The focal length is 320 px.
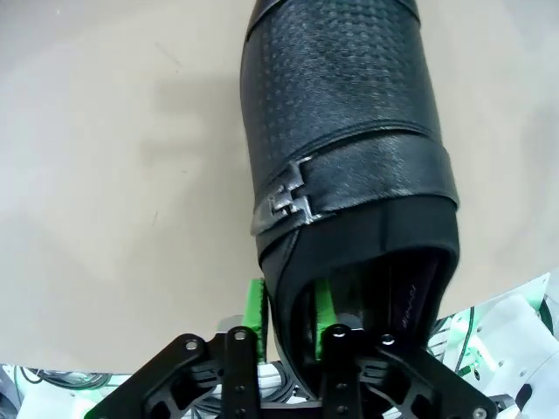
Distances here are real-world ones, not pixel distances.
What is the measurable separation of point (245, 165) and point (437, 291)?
11.9 cm

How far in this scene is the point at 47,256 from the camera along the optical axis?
0.598 ft

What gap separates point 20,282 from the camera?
18.7 cm

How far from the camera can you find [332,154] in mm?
102

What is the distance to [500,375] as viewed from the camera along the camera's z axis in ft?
1.156

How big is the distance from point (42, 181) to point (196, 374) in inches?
6.49

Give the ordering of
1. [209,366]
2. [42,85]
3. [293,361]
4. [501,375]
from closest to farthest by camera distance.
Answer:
[209,366], [293,361], [42,85], [501,375]

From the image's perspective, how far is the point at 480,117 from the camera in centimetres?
17.7

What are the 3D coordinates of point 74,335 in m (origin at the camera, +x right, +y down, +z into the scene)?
(-0.168, 0.101, 0.207)

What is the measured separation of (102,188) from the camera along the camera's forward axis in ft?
0.563

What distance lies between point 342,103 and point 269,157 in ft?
0.110

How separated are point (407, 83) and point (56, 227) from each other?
0.219m

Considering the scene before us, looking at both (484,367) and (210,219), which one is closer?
(210,219)

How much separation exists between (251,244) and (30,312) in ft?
0.670

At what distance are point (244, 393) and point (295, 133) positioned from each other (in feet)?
0.284

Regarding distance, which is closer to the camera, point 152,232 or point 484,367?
point 152,232

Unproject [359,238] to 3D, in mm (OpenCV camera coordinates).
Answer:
(25, 8, 95)

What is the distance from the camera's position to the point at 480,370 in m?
0.402

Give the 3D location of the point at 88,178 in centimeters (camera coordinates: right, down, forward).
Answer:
(-11.7, -2.1, 16.9)

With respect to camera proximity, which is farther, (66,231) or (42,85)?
(66,231)

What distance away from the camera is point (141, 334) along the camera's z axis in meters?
0.210

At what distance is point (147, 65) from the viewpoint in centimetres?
15.1

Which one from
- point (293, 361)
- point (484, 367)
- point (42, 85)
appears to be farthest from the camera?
point (484, 367)
